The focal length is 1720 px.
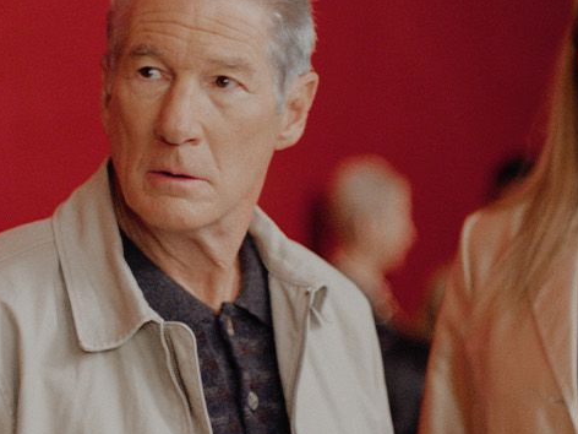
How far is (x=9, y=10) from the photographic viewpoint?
4.38 m

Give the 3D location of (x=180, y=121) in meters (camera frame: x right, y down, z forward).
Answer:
(-0.13, -0.12, 2.11)

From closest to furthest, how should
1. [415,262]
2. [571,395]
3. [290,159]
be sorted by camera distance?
[571,395] → [290,159] → [415,262]

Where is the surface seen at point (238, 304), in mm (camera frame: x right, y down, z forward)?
(-65, 112, 2201)

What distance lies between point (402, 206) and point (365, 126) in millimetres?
593

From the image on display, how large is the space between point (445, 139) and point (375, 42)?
77 cm

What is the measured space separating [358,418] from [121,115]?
0.50 meters

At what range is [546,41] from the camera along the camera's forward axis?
791 centimetres

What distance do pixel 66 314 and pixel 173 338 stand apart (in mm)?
130

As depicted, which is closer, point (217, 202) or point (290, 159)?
point (217, 202)

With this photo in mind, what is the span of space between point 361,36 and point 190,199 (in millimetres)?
4289

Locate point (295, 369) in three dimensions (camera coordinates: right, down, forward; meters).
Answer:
(0.01, 0.19, 2.16)

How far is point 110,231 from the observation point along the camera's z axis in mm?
2118

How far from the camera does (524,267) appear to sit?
2.63 metres

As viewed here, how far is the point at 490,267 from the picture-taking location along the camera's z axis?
2.69 m

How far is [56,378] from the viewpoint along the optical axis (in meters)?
1.98

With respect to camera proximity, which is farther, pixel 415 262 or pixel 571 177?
pixel 415 262

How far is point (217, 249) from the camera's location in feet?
7.19

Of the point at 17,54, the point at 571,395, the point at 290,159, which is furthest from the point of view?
the point at 290,159

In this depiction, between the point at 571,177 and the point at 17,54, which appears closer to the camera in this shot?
the point at 571,177

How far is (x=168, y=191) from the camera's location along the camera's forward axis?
2.12 m

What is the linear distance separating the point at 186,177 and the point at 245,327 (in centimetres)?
22

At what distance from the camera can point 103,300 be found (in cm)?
205
